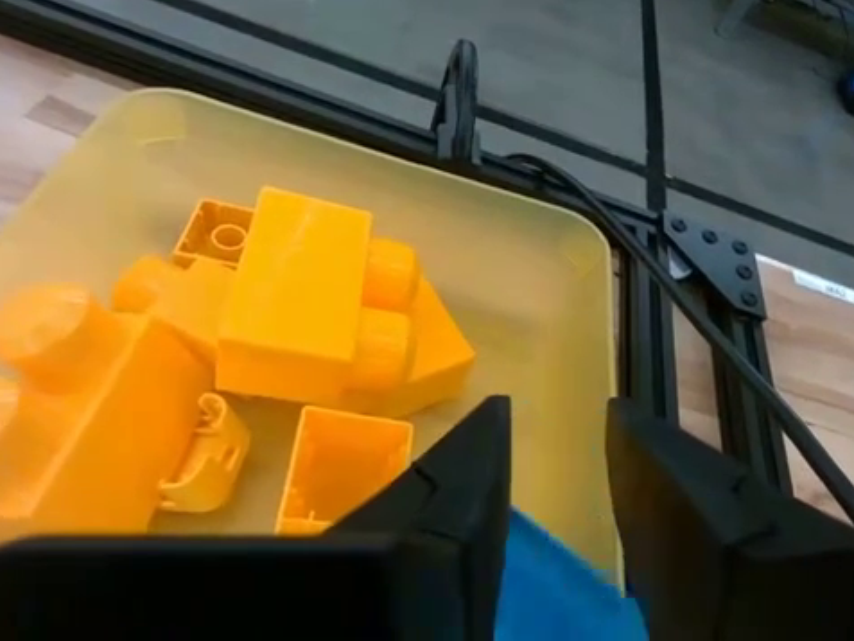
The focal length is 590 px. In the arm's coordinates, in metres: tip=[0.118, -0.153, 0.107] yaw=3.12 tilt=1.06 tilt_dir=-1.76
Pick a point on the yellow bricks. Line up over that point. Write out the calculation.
Yellow bricks: pixel (293, 300)
Going straight down, the gripper lands at: (432, 587)
Error right in the picture ≈ -0.060 m
Error up in the picture ≈ 0.061 m
Picture right, in the arm's axes = (cos(yaw), sin(yaw)) = (cos(3.12), sin(3.12)) = (-1.000, 0.022)
Picture up, in the arm's axes = (-sin(yaw), cos(yaw)) = (-0.022, -1.000)
Move = error right × picture right + error up × picture up = -0.060 × (-1.000, 0.022) + 0.061 × (-0.022, -1.000) = (0.059, -0.062) m
Target = tip + move = (0.118, -0.153) + (0.059, -0.062) = (0.177, -0.215) m
Length of the move = √(0.059² + (-0.062)²) = 0.086 m
Lined up before moving (within 0.02 m)? 0.086 ≥ 0.02, so no
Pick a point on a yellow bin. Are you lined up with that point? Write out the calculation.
Yellow bin: pixel (587, 264)
Going straight down, the gripper lands at: (432, 587)
Error right in the picture ≈ 0.046 m
Error up in the picture ≈ 0.120 m
Picture right, in the arm's axes = (cos(yaw), sin(yaw)) = (cos(3.12), sin(3.12)) = (-1.000, 0.022)
Picture up, in the arm's axes = (-sin(yaw), cos(yaw)) = (-0.022, -1.000)
Move = error right × picture right + error up × picture up = 0.046 × (-1.000, 0.022) + 0.120 × (-0.022, -1.000) = (-0.049, -0.119) m
Target = tip + move = (0.118, -0.153) + (-0.049, -0.119) = (0.069, -0.272) m
Length of the move = √((-0.049)² + (-0.119)²) = 0.129 m
Lined up (within 0.02 m)? 0.129 ≥ 0.02, so no
